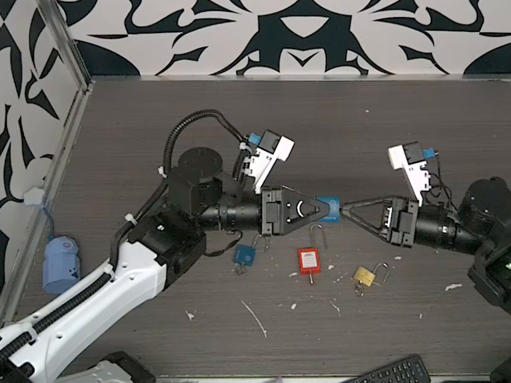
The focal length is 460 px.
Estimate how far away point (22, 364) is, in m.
0.42
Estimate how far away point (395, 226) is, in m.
0.63
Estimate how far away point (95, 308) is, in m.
0.48
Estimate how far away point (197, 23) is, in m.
1.16
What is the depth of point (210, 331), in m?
0.84
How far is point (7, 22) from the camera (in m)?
0.95
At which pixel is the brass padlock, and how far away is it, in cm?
(366, 276), 89.9 cm
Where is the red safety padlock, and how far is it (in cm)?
(309, 260), 89.8 cm
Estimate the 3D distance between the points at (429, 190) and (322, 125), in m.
0.62
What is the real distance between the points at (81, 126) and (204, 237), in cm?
73.4
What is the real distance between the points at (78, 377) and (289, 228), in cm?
31.9
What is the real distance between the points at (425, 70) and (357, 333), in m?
0.74
